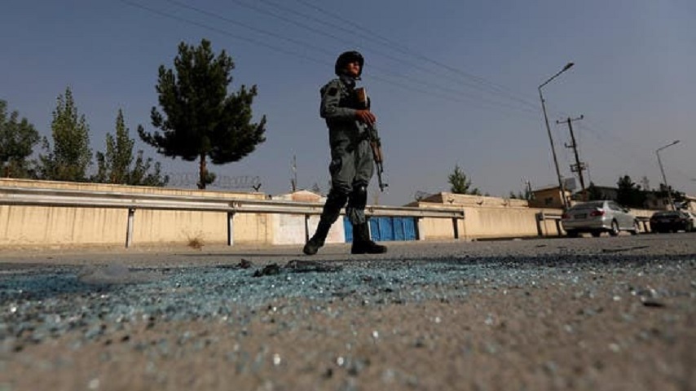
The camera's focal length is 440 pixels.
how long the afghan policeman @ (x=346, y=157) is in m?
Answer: 1.68 m
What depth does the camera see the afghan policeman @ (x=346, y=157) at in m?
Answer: 3.58 m
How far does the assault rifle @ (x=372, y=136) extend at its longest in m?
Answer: 0.90 m
